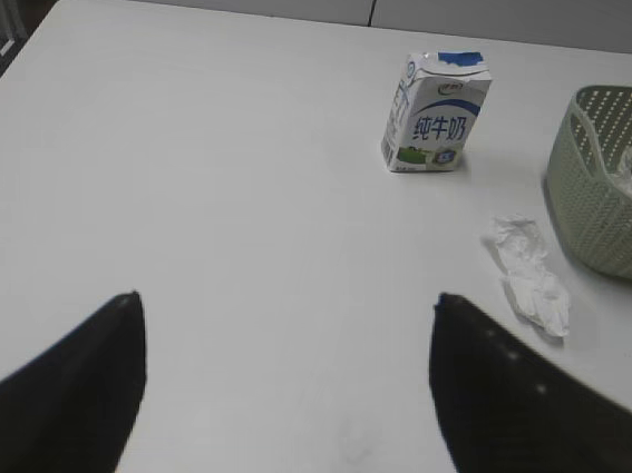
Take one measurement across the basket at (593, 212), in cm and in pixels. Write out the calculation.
Real size ≈ 15.1 cm
Edge pixels: (589, 87), (589, 265)
Size in pixels = 265 - 87 = 178 px
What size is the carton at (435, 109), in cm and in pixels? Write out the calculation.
Real size ≈ 11.3 cm
Edge pixels: (413, 171), (455, 53)
Size in pixels = √((455 - 413)² + (171 - 53)²) = 125 px
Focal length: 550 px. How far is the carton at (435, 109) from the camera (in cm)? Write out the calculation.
Depth = focal length × real size / size in pixels = 550 × 11.3 / 125 = 49.7 cm
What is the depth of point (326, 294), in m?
0.420
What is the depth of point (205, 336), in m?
0.387
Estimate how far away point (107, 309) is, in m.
0.107
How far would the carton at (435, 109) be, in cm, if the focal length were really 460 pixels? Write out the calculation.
Depth = focal length × real size / size in pixels = 460 × 11.3 / 125 = 41.6 cm
